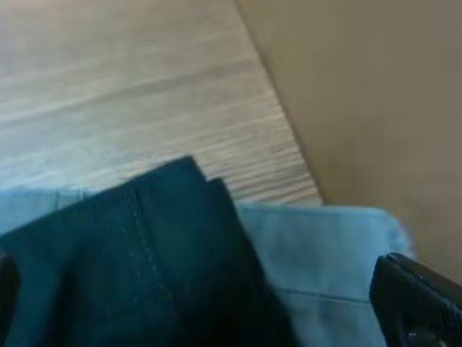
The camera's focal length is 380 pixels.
How far forward is the black cloth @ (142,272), measured from the fingertips along where the gripper points in cm? Round it.

Estimated 4 centimetres.

Does the grey garment @ (319,244) lie on the left-hand or right-hand side of the gripper?

From what I can see, right.

What is the lateral distance, with direction, from the gripper tips to the black cloth in cm? Round it.

Something like 2 centimetres left.

Estimate how much forward motion is left before the fingertips come level with the grey garment @ (319,244). (Unit: cm) Round it.

5 centimetres.

